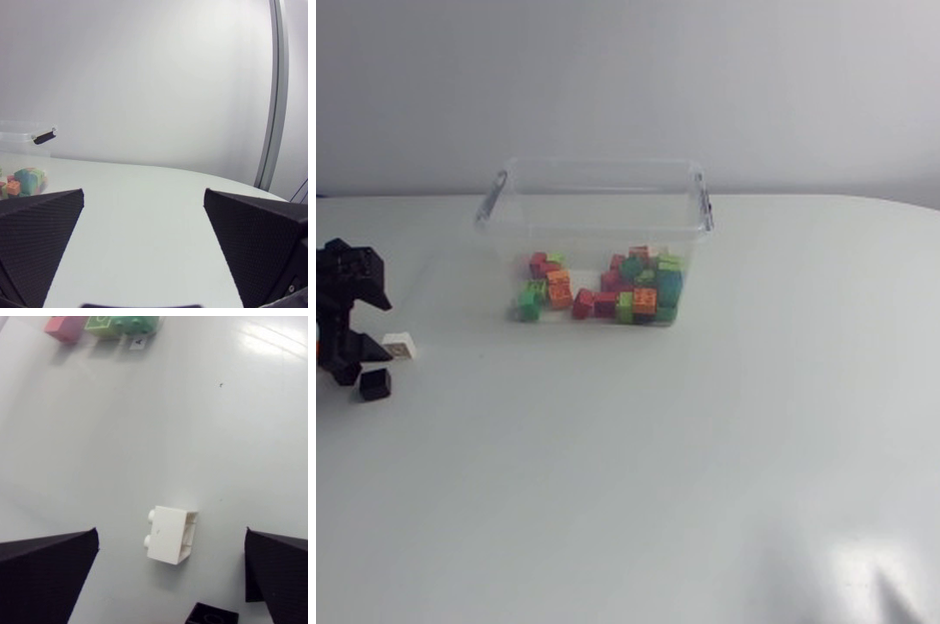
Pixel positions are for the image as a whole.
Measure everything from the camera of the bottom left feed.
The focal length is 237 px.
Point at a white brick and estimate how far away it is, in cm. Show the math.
Position in the image: (169, 534)
Edges: (165, 562), (174, 508)
Span in the image = sqrt((174 - 165)**2 + (562 - 508)**2) = 55 px
True span ~ 3.2 cm
Depth = focal length * true span / span in the image = 237 * 3.2 / 55 = 13.8 cm
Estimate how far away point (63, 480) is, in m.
0.200
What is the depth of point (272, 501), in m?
0.145
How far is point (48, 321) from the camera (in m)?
0.184
